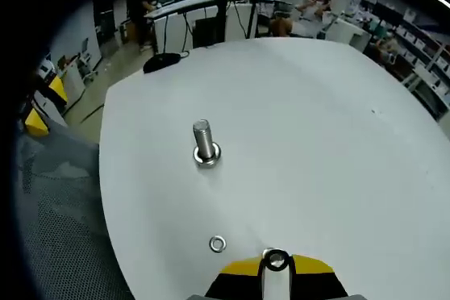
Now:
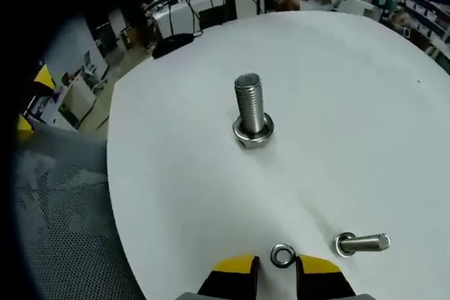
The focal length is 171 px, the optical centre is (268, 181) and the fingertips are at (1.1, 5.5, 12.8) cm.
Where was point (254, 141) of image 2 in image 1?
[206, 163]
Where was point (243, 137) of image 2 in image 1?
[199, 160]
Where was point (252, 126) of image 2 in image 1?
[205, 153]
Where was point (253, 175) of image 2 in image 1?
[204, 190]
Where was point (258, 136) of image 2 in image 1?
[210, 160]
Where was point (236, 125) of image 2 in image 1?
[195, 151]
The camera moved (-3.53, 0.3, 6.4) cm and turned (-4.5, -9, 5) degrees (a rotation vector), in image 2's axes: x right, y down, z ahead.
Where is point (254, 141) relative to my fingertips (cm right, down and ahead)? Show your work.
Same point in image 1: (206, 163)
Lens distortion: too large to triangulate
Depth by eye ≈ 14.8 cm
Right of the camera ≈ -1.3 cm
Down from the camera ≈ -3.6 cm
From the fingertips = (right, down, depth) − fingertips = (-1.3, -3.6, 14.8) − (1.1, 5.5, 12.8) = (-2.4, -9.1, 2.0) cm
Between the fingers? no
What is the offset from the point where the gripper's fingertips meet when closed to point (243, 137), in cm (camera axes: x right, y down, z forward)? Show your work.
Same point in image 1: (199, 160)
Lens distortion: too large to triangulate
Depth by eye ≈ 14.7 cm
Right of the camera = (x − centre x) × depth / focal length = (243 − 268) × 14.7 / 171 = -2.1 cm
Down from the camera = (y − centre y) × depth / focal length = (137 − 181) × 14.7 / 171 = -3.8 cm
From the fingertips = (right, down, depth) − fingertips = (-2.1, -3.8, 14.7) − (1.1, 5.5, 12.8) = (-3.2, -9.3, 1.9) cm
Between the fingers? no
